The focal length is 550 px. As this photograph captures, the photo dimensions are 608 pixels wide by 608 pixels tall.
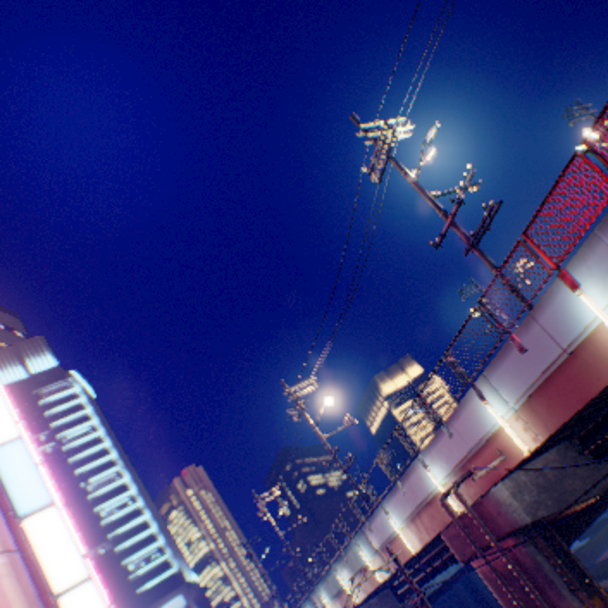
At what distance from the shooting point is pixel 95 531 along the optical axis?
235 feet

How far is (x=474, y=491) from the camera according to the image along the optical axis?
17.2 metres

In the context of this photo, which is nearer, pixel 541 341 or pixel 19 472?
pixel 541 341

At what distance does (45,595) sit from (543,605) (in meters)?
17.4

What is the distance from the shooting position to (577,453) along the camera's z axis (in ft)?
54.9

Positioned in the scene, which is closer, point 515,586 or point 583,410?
point 583,410

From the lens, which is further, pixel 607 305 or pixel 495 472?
pixel 495 472

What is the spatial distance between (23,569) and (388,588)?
2180 cm

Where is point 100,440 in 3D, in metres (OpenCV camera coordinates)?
(-26.40, 18.93, 79.42)

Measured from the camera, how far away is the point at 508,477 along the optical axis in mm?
15828

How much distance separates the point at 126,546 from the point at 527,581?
6641cm

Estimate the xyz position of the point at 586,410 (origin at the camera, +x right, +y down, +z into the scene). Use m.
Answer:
(8.31, 3.15, 14.73)

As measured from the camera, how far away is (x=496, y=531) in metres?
15.5

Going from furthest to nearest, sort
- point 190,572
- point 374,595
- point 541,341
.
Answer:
point 190,572 > point 374,595 > point 541,341

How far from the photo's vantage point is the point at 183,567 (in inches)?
2760

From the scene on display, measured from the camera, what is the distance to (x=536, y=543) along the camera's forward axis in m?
15.0

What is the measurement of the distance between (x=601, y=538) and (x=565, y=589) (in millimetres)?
39539

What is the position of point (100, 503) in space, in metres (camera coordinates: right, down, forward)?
(-24.89, 25.88, 73.99)

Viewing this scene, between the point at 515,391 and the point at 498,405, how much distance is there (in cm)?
94

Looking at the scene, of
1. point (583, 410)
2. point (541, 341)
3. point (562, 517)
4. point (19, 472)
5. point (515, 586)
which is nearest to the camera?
point (541, 341)

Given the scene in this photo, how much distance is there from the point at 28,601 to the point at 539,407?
18.5 metres

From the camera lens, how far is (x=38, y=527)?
23233mm

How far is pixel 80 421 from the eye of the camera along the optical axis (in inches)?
3182
